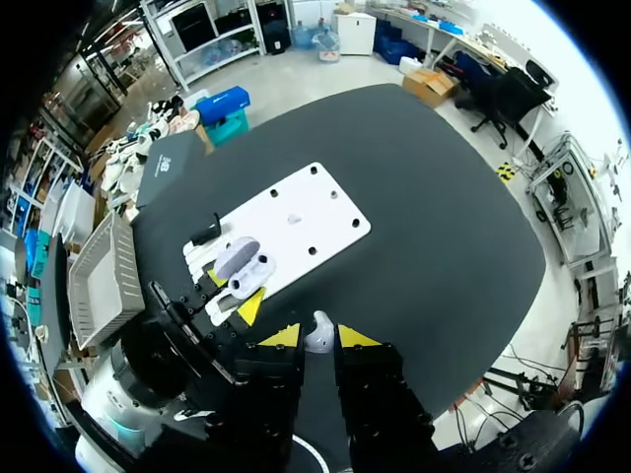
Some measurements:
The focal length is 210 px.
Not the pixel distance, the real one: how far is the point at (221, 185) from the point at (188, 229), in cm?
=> ~10.7 cm
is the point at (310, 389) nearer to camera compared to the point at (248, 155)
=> Yes
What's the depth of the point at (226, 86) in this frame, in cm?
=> ~168.1 cm
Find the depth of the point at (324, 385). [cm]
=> ~26.7 cm
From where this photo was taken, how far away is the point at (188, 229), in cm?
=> ~34.5 cm
